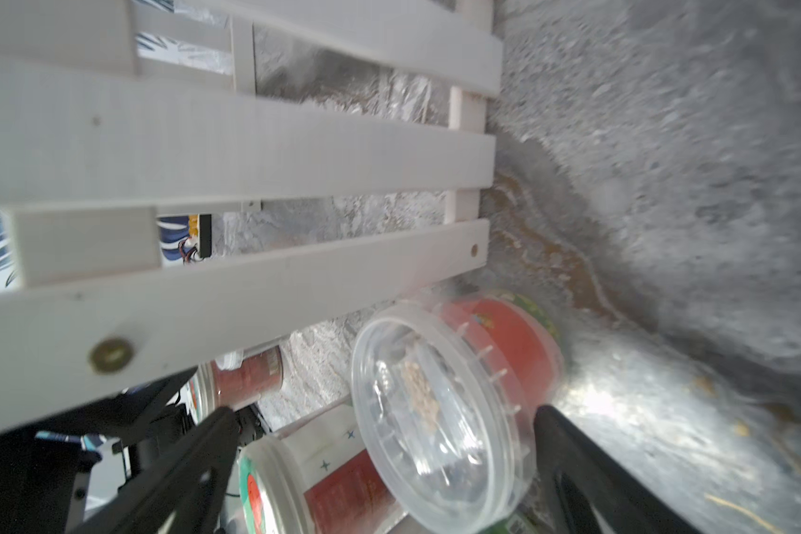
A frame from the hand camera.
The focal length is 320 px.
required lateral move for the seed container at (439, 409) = right
